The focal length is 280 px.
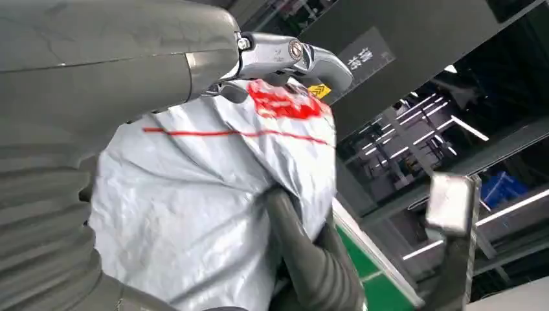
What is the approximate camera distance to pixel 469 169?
201.5 centimetres
